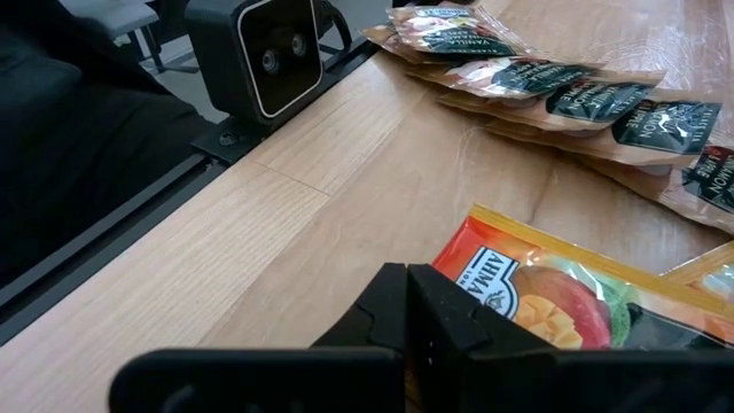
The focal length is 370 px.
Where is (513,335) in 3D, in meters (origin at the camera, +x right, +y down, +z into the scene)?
(0.025, 0.022, 0.064)

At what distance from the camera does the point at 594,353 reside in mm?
37

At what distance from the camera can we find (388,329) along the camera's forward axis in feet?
0.215

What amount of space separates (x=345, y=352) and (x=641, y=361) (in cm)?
2.9

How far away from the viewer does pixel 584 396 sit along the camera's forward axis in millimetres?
37

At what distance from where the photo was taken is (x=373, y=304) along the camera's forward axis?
7.6 centimetres

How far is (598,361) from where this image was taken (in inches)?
1.42

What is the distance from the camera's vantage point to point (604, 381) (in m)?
0.037

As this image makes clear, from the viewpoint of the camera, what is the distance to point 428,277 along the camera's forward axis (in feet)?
0.302

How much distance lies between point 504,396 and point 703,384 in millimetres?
20

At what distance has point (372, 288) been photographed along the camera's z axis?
0.277 feet

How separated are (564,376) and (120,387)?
44mm

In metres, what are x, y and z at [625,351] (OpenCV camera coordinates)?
(0.025, 0.014, 0.037)

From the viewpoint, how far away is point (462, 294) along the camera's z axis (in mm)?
82

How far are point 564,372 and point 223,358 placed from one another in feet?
0.109

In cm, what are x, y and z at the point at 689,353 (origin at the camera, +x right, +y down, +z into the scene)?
(3.2, 1.4, 3.7)
